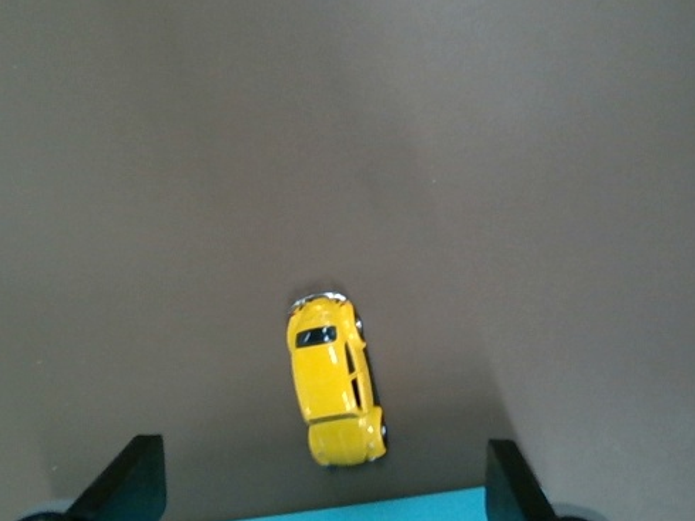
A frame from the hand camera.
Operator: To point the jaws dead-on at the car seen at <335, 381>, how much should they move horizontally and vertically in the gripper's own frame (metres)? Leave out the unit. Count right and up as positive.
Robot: (-0.006, -0.036)
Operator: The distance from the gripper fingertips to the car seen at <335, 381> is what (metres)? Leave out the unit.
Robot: 0.162
